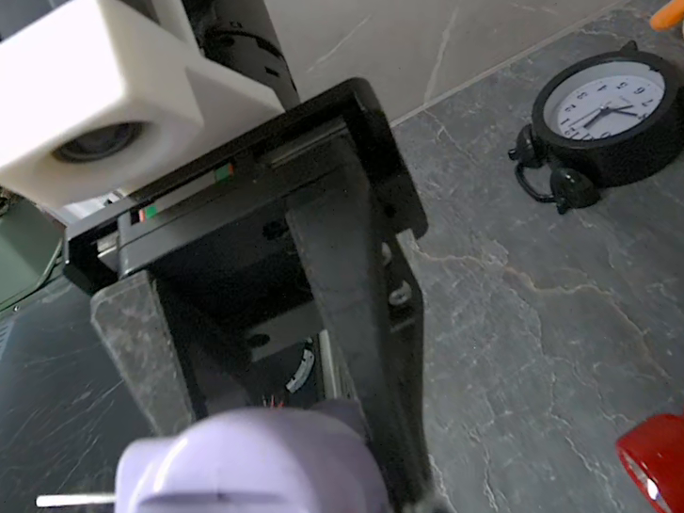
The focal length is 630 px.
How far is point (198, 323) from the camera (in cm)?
18.5
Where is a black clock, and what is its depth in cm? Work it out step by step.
Position in the image: (620, 108)
Endpoints: (575, 64), (632, 181)
Apparent span = sqrt((632 - 575)**2 + (181 - 64)**2) = 130 px
True span ~ 10.7 cm
Distance = focal length * true span / apparent span = 630 * 10.7 / 130 = 51.9 cm
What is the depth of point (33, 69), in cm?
10.8
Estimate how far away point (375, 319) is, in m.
0.145
